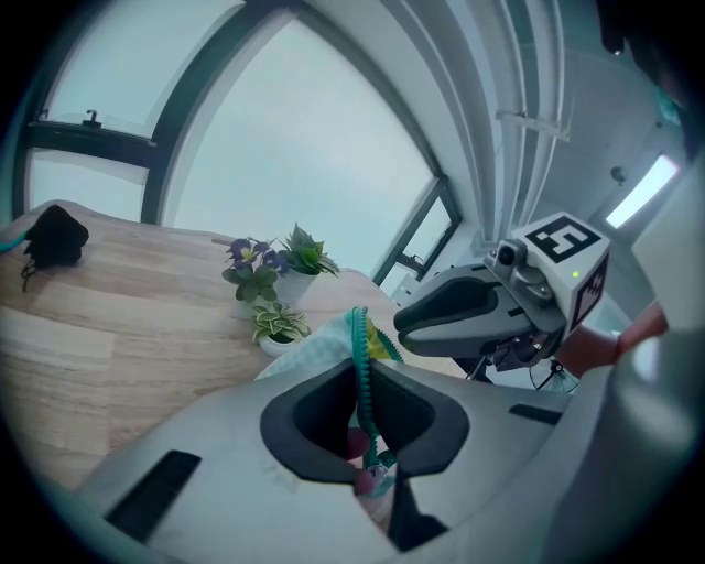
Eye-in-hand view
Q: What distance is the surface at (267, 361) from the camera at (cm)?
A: approx. 23.0 cm
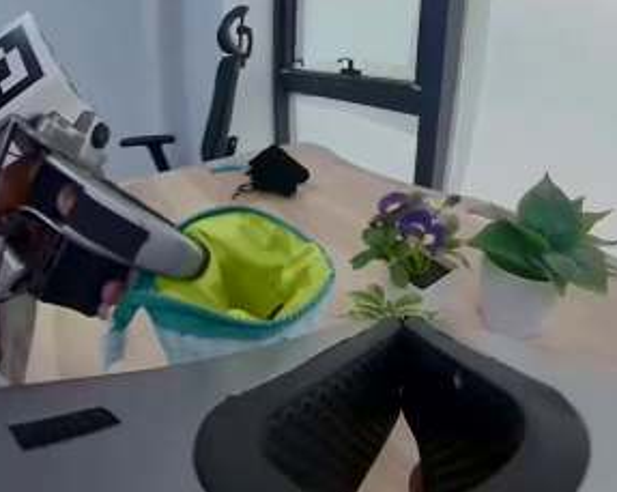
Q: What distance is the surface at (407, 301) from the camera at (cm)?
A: approx. 30.5 cm
